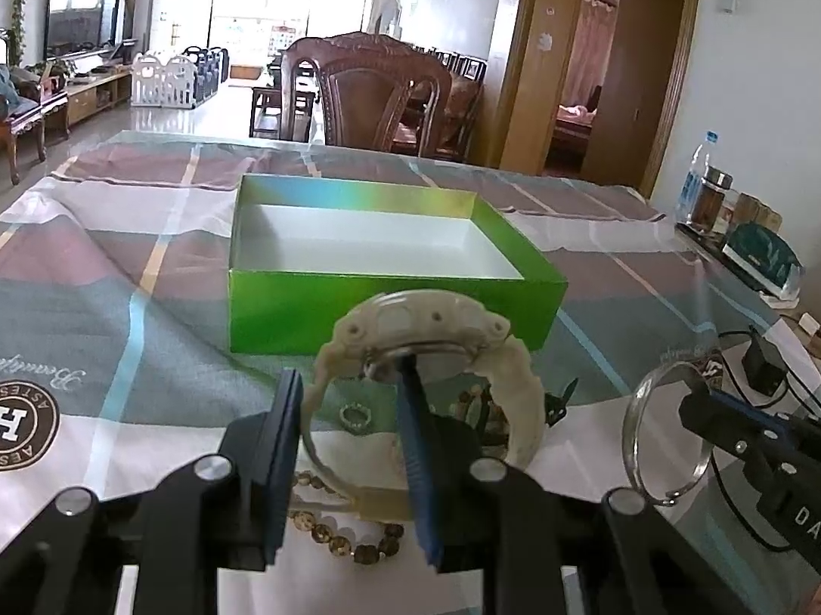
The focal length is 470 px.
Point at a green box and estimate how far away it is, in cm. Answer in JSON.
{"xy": [315, 249], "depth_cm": 50.0}
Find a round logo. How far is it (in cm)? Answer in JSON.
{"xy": [8, 423], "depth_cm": 23.2}
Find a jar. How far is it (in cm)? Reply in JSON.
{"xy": [714, 187], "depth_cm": 79.9}
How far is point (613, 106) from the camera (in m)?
2.969
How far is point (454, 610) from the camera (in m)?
0.184
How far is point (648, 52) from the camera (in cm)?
258.3
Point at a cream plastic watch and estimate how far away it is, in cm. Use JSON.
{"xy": [437, 327], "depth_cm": 11.7}
